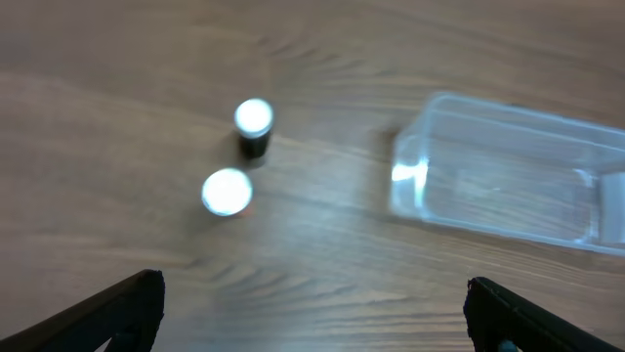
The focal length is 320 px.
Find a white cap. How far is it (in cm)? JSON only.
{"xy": [227, 189], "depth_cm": 23.2}
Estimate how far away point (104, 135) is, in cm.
35.8
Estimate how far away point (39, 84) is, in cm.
35.6
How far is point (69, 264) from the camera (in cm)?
33.3
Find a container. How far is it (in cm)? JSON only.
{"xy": [509, 170], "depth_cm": 42.5}
